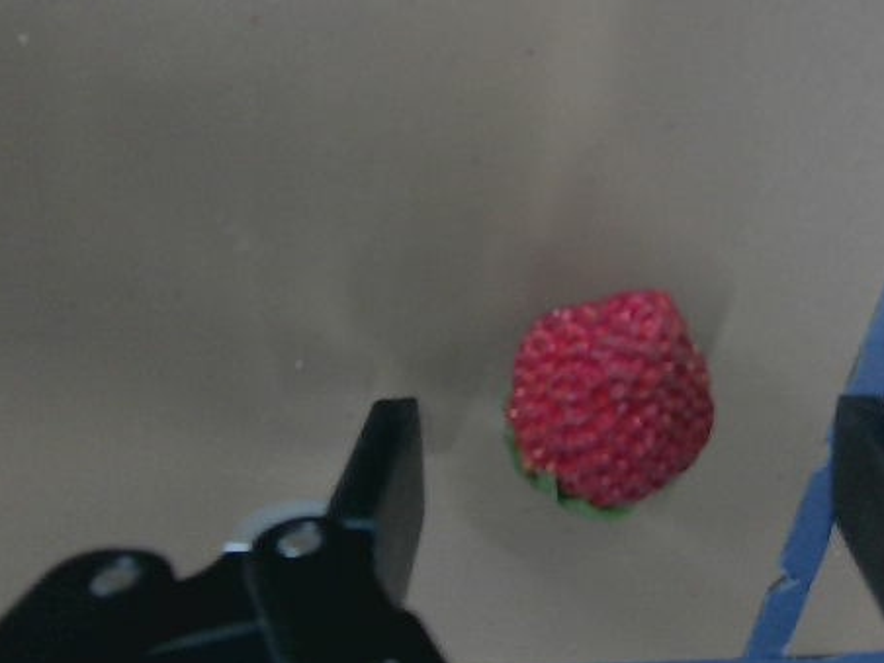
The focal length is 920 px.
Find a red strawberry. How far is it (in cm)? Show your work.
Position in the image: (609, 413)
Endpoints: (511, 428), (708, 379)
Size in pixels = √((708 - 511)² + (428 - 379)²) = 203 px
Real size ≈ 3.0 cm
Distance from the camera = focal length · real size / size in pixels = 920 · 3.0 / 203 = 13.6 cm
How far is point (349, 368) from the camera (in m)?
0.147
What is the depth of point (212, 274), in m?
0.135
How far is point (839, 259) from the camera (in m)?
0.154
